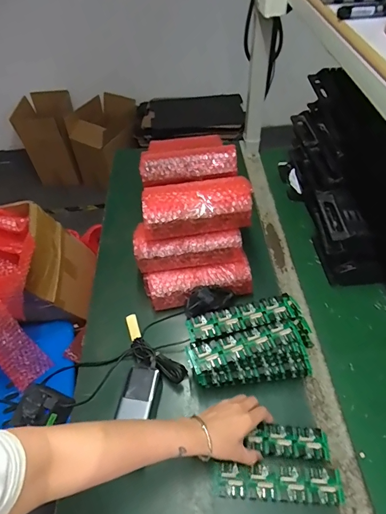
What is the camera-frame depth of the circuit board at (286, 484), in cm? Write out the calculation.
Opposite edges: (213, 479), (342, 488)
True size across the line of sight ≈ 18.8 cm
Size in the image = √((342 − 213)² + (488 − 479)²) = 129 px
Focal length ≈ 350 px
Depth = focal length × true size ÷ size in the image = 350 × 18.8 ÷ 129 = 51.0 cm
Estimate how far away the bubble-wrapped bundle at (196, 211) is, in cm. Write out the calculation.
Opposite edges: (142, 215), (252, 200)
True size across the line of sight ≈ 21.5 cm
Size in the image = √((252 − 142)² + (215 − 200)²) = 111 px
Depth = focal length × true size ÷ size in the image = 350 × 21.5 ÷ 111 = 67.8 cm
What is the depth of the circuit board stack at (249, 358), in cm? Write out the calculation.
Opposite edges: (193, 373), (306, 347)
True size across the line of sight ≈ 19.5 cm
Size in the image = √((306 − 193)² + (373 − 347)²) = 116 px
Depth = focal length × true size ÷ size in the image = 350 × 19.5 ÷ 116 = 58.8 cm
